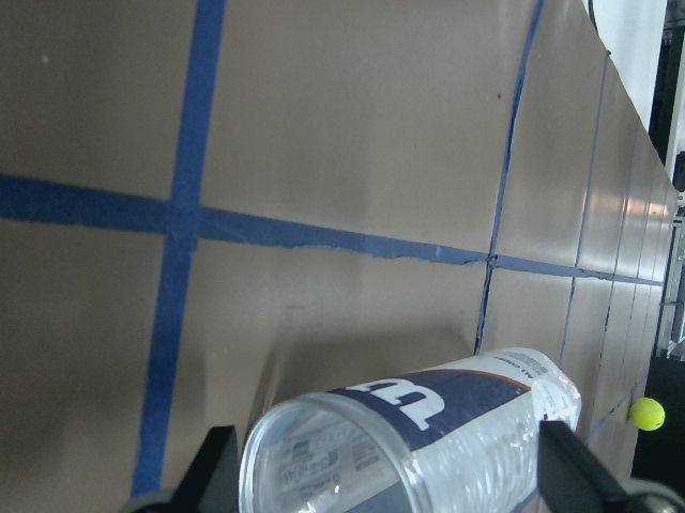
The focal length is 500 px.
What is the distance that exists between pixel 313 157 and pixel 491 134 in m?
0.171

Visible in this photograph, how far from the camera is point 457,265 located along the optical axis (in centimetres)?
30.4

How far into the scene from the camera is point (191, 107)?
0.148 m

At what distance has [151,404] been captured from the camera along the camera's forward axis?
5.92 inches

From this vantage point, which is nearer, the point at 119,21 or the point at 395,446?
the point at 119,21

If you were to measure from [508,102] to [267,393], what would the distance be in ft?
0.839

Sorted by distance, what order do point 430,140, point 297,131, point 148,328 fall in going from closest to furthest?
point 148,328
point 297,131
point 430,140

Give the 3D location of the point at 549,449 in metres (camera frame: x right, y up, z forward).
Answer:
(0.056, -0.053, 0.136)

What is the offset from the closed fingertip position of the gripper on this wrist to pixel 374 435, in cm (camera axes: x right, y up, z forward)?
(-0.3, -0.1, 0.4)

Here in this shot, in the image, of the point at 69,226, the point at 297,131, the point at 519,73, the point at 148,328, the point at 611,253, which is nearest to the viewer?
the point at 69,226

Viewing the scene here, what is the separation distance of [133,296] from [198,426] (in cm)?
5.3

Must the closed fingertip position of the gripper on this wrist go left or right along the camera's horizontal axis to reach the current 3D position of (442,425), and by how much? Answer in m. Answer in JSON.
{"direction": "right", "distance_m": 0.023}

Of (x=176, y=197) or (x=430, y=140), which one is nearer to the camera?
(x=176, y=197)

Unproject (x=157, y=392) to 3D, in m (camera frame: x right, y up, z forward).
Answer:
(-0.058, -0.042, 0.151)

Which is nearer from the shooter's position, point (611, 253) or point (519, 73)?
point (519, 73)

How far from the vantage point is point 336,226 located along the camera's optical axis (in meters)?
0.208

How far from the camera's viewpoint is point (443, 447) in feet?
0.561

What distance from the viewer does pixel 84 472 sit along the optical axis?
136 millimetres

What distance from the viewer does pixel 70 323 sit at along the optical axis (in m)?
0.128

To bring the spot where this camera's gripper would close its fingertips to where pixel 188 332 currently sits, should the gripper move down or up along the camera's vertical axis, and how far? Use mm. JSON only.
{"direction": "up", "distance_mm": 34}

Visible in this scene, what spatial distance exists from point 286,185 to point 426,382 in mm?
99

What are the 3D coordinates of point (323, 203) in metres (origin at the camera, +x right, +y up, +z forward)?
(-0.009, 0.021, 0.200)

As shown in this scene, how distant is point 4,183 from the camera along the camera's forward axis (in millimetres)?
113

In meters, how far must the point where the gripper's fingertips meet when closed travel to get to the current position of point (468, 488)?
0.039

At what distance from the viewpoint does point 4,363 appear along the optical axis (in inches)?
4.64

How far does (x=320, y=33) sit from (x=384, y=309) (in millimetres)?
129

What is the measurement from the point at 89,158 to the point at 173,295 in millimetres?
47
